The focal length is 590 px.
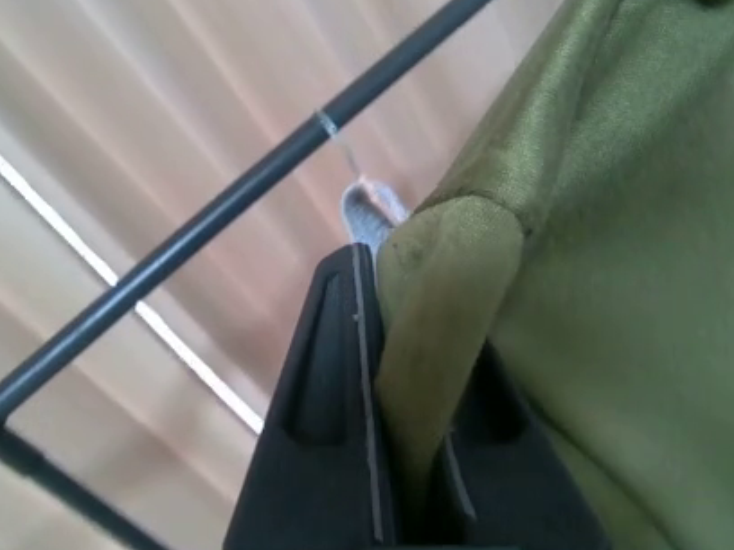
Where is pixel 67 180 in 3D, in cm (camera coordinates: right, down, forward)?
(-34.0, -10.7, 64.5)

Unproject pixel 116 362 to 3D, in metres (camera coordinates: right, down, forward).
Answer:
(-0.321, 0.111, 0.723)

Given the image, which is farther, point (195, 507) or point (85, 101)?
point (195, 507)

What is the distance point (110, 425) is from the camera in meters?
0.743

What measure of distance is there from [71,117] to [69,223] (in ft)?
0.390

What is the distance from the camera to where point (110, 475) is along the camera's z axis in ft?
2.498

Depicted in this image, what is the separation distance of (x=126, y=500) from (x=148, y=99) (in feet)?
1.765

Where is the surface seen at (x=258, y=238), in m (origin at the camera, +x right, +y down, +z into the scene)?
(-0.148, -0.048, 0.775)

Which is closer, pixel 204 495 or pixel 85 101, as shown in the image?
pixel 85 101

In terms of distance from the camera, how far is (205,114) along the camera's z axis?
0.705m

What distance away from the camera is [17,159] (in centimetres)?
61.3

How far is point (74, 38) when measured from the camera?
0.615 meters

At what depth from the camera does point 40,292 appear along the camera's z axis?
0.661 m

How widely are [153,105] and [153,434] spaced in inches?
16.96

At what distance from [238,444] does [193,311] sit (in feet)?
0.741

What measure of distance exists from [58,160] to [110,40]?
144 millimetres

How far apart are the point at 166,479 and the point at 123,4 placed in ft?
2.009

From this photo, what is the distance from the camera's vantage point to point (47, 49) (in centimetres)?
60.6

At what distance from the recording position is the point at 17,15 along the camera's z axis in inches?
23.06

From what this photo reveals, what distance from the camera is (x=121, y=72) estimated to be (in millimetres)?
645
